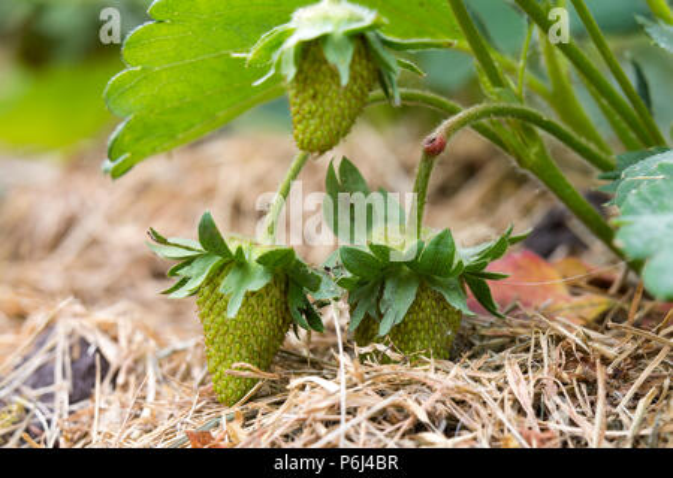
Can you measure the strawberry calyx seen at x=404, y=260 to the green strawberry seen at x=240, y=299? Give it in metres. 0.031 meters
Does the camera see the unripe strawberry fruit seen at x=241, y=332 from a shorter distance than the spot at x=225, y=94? yes
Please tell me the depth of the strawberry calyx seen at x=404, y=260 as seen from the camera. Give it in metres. 0.212 meters
